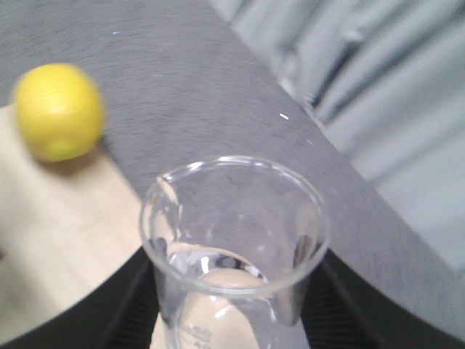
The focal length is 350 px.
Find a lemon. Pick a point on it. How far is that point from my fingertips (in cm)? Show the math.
Where the fingertips would meet: at (237, 263), depth ~ 11.7 cm
Lemon: at (57, 99), depth ~ 25.5 cm
Forward = object depth - fingertip depth = 25.5 - 11.7 = 13.8 cm
Right of the fingertips ~ -12.7 cm
Down from the fingertips ~ -7.9 cm
Straight-line distance = sqrt(forward**2 + right**2 + down**2) = sqrt(13.8**2 + (-12.7)**2 + (-7.9)**2) = 20.4 cm
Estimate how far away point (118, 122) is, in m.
0.376
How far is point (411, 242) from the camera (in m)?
0.516
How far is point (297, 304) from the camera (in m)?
0.111
